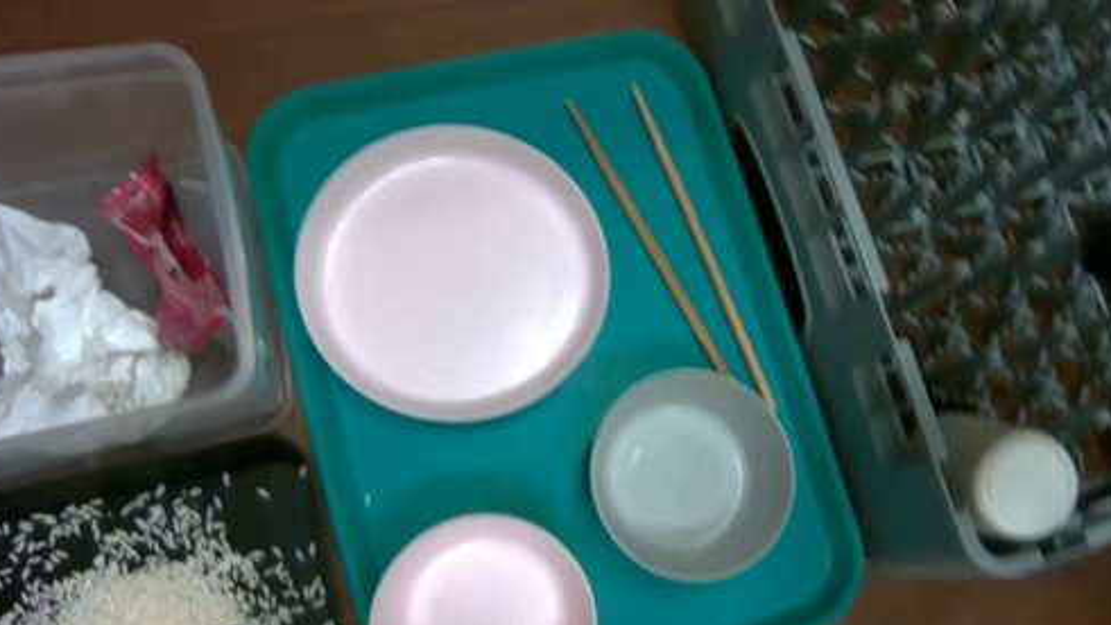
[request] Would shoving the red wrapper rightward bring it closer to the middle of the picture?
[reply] Yes
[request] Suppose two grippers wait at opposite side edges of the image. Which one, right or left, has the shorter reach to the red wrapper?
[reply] Left
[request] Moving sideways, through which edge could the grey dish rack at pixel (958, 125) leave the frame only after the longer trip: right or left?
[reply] Left
